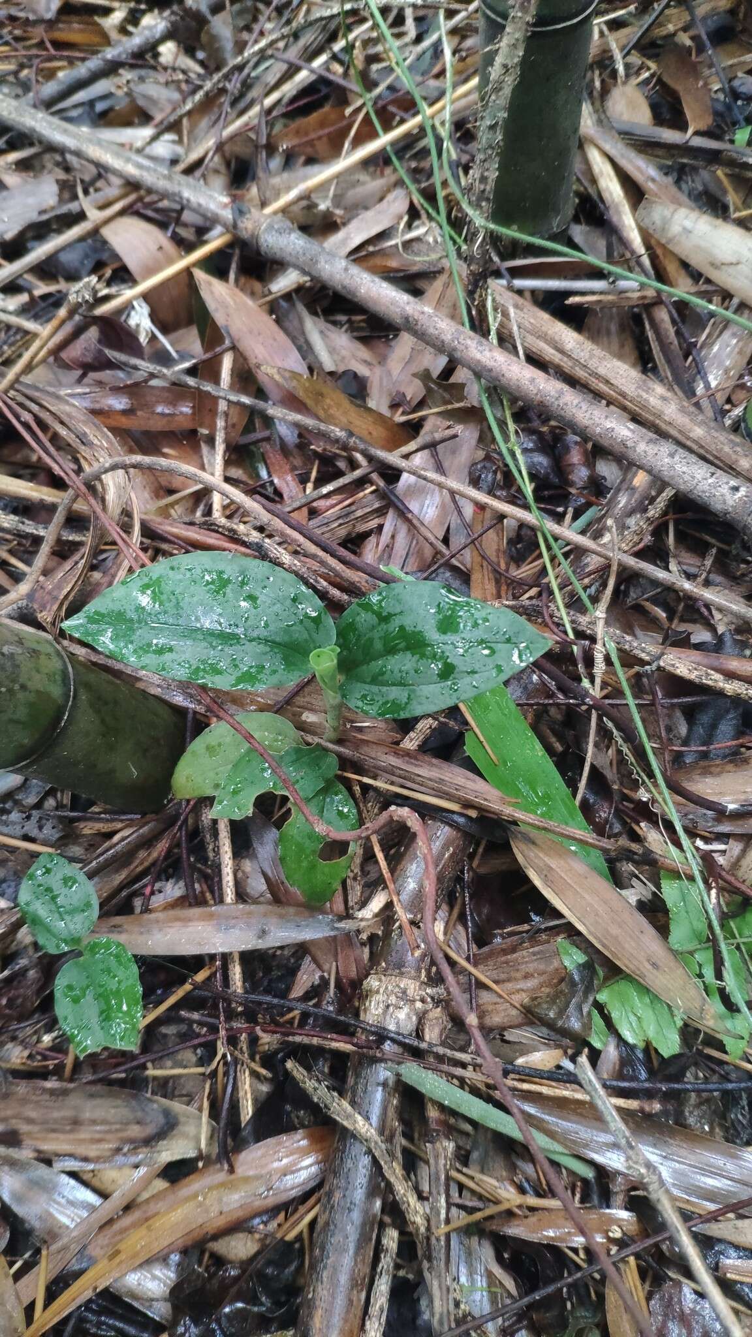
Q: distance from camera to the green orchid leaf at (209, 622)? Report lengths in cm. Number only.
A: 27.1
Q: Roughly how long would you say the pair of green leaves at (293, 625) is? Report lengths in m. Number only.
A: 0.148
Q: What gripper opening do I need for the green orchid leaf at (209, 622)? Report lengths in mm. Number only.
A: 42
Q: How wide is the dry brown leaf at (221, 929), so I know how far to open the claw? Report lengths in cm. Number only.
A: 1.6
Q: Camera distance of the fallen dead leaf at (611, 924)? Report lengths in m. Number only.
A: 0.290
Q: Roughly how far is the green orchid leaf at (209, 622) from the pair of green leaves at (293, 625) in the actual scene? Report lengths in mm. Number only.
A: 27
